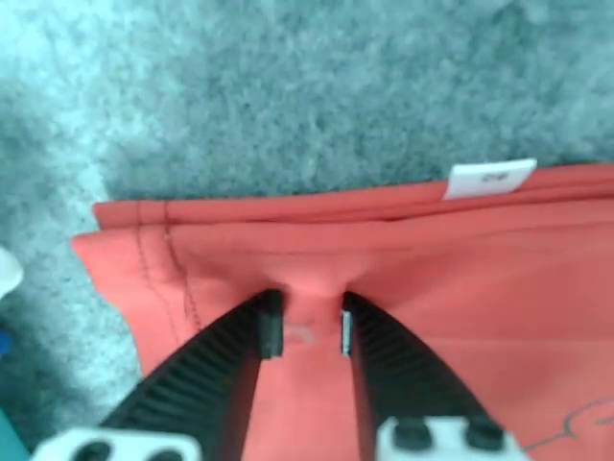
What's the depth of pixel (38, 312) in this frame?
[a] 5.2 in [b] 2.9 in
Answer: a
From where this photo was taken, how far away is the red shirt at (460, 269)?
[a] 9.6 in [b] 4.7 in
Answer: b
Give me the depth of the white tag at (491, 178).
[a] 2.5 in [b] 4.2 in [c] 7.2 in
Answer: b
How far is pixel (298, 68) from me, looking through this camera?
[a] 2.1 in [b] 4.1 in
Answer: b
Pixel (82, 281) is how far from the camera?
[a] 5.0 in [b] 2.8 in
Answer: a
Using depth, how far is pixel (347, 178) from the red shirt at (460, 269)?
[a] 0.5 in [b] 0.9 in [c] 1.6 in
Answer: c
